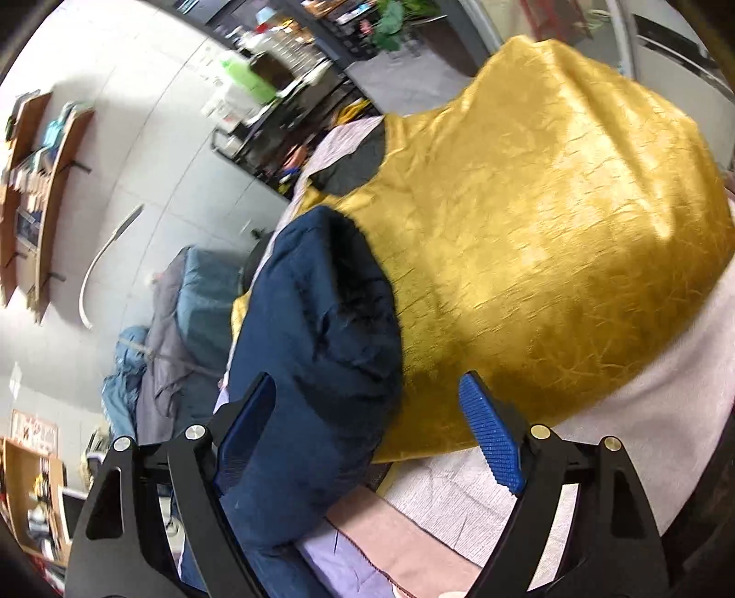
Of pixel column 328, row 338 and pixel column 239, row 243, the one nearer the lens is pixel column 328, row 338.
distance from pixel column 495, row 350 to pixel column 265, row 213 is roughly one hundred twenty centimetres
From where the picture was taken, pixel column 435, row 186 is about eighteen centimetres away.
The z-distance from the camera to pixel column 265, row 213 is one hundred fourteen centimetres.
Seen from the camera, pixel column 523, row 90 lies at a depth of twelve centimetres.
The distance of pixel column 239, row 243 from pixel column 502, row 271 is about one hundred twenty-six centimetres.
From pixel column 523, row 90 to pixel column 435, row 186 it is ten centimetres.
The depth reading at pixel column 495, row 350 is thirteen centimetres.
